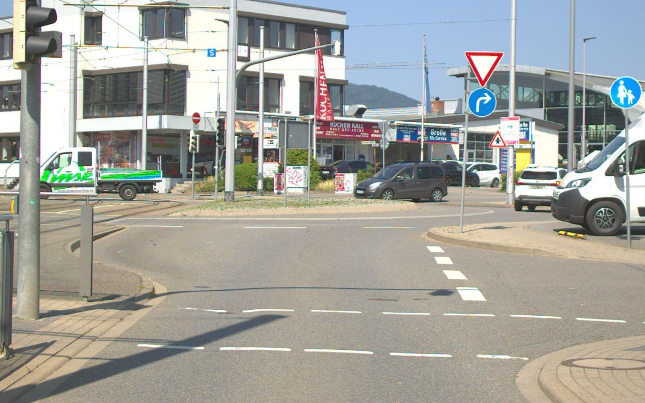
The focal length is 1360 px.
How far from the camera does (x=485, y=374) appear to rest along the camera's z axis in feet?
34.8

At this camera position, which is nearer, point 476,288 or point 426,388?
point 426,388

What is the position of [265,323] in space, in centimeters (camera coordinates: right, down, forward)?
(-56, 118, 1323)

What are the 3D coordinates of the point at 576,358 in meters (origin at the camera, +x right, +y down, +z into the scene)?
(2.12, 1.30, 11.32)

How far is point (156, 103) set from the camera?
7257 cm

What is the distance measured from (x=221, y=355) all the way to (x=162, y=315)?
2.76 meters

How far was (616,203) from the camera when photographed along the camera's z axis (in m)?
27.8

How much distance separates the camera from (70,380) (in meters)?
9.60

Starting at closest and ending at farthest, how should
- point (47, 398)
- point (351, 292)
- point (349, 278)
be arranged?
point (47, 398) < point (351, 292) < point (349, 278)

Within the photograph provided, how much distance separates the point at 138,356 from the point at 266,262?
34.9 ft

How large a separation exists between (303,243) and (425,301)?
10.5 meters

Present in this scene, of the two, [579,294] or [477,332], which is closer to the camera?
[477,332]

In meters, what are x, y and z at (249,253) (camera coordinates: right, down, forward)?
(-1.26, 0.89, 23.30)

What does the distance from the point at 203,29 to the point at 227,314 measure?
212ft

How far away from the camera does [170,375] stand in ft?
32.8

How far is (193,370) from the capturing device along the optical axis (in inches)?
401

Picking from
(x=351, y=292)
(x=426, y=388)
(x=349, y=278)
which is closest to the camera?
(x=426, y=388)

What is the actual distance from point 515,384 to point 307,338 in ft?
8.97

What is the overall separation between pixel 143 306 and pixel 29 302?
2034 mm

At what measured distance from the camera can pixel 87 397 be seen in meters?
8.91

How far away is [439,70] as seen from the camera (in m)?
70.4

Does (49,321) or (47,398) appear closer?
(47,398)

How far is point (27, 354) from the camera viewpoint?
10459mm
